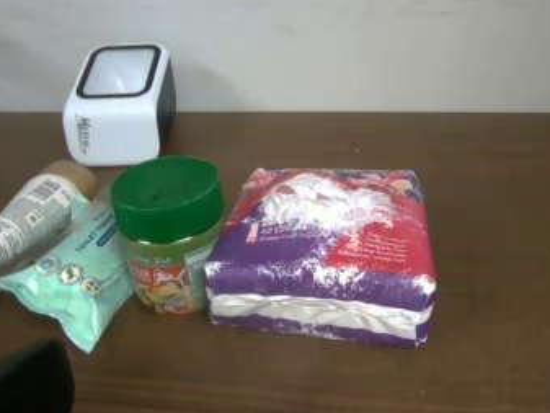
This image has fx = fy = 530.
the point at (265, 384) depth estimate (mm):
305
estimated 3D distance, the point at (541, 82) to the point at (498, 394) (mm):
417
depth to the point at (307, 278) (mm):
300
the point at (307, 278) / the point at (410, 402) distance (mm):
86
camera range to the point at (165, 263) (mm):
328
